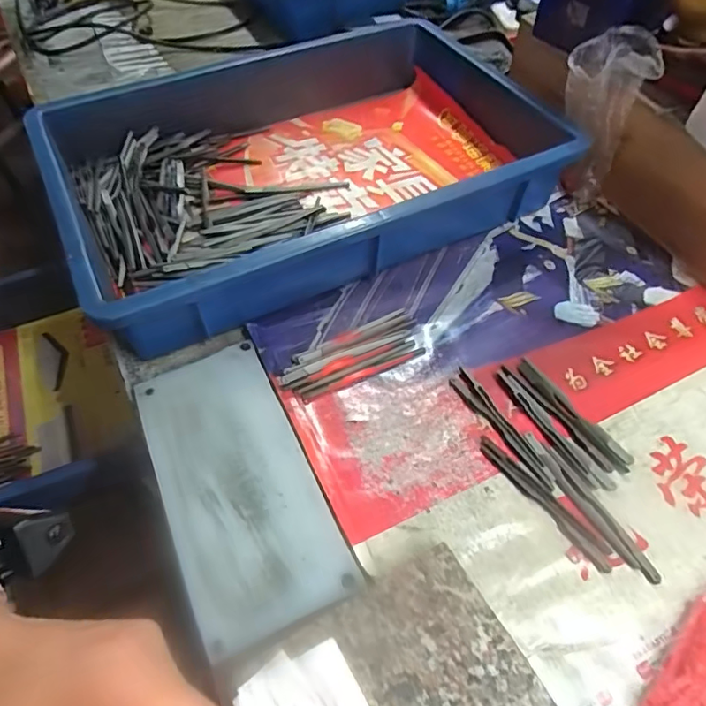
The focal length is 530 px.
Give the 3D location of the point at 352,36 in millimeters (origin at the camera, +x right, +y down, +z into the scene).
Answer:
(-1, -346, 577)

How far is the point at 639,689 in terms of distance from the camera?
28.3 centimetres

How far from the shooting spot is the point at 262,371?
40.0 centimetres

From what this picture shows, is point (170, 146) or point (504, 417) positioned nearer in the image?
point (504, 417)

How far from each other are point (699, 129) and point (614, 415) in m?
0.240

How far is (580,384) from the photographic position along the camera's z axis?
15.72 inches

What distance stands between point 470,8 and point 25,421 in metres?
0.756

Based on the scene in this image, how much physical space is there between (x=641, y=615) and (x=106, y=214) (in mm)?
507

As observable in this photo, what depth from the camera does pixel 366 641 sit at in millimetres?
277

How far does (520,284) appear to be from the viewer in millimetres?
456

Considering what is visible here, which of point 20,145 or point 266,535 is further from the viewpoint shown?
point 20,145

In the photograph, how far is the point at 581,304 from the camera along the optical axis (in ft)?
1.465

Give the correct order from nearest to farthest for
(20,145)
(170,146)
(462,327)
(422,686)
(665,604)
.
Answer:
1. (422,686)
2. (665,604)
3. (462,327)
4. (170,146)
5. (20,145)

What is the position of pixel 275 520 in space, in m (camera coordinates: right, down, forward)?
(-0.049, 0.105, 0.329)

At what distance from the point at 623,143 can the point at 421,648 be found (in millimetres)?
447

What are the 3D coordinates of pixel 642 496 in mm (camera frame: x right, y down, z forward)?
(192, 95, 349)

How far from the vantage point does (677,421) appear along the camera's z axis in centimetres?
38.0

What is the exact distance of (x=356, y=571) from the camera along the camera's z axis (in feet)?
1.038

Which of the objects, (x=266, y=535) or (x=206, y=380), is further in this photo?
(x=206, y=380)

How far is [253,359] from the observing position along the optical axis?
0.406 m

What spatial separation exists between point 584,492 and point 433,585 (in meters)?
0.126

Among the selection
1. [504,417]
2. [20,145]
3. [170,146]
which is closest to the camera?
[504,417]

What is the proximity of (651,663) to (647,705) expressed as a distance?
22mm
